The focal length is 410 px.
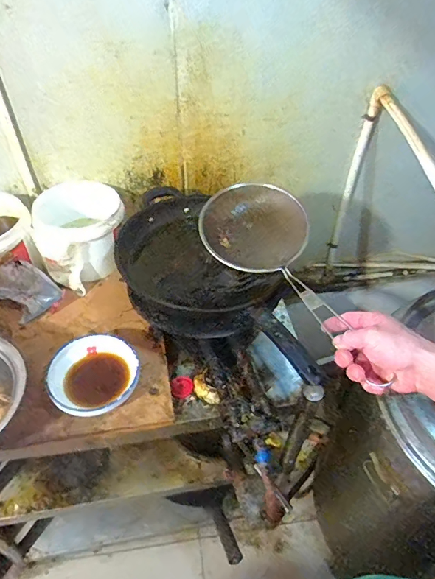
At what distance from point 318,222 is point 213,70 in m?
0.535

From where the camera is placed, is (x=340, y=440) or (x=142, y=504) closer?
(x=340, y=440)

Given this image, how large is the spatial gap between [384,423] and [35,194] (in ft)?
2.956

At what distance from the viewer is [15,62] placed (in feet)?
2.579

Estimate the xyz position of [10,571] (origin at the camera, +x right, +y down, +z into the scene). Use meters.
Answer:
(-0.627, 0.855, 1.256)

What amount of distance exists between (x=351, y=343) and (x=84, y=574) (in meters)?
1.264

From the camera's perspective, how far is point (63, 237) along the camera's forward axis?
2.864 ft

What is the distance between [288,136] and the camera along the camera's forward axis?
99.5 centimetres

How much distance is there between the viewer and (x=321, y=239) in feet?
4.162

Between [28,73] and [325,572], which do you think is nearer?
[28,73]

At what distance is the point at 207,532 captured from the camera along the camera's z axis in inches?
53.06

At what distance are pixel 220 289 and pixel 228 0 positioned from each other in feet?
1.766

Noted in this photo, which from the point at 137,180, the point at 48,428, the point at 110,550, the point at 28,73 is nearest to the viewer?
the point at 48,428

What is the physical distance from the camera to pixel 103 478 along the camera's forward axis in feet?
3.327

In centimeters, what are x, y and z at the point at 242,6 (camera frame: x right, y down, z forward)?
(4.6, -53.2, 77.9)

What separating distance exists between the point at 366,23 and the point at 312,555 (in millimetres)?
1502

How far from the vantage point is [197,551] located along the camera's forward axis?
1.328 metres

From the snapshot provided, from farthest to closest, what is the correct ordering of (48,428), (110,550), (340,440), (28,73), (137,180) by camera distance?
(110,550) → (137,180) → (340,440) → (28,73) → (48,428)

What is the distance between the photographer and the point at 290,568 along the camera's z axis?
1.310 meters

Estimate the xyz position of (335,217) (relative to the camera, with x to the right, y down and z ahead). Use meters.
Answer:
(0.342, -0.209, 1.204)

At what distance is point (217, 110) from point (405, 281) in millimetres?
894

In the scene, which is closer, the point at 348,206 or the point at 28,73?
the point at 28,73

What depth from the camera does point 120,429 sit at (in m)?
0.728
